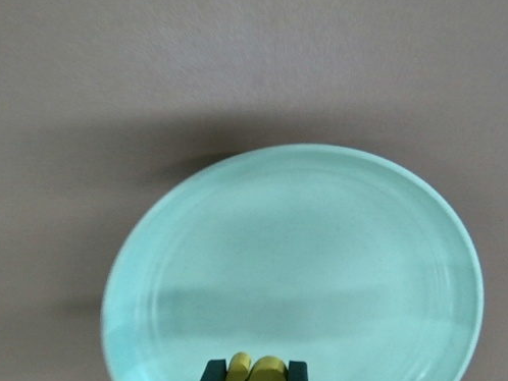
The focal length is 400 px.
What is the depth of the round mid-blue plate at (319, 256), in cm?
20.2
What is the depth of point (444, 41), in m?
0.189
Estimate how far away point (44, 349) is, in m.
0.224
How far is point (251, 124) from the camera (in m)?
0.194
